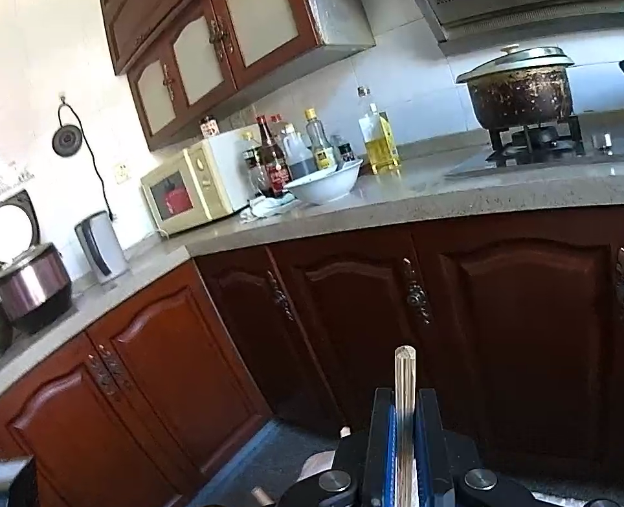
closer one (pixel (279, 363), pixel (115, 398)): pixel (115, 398)
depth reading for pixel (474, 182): 62 cm
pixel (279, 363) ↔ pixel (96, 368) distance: 57 cm
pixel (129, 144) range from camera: 164 cm
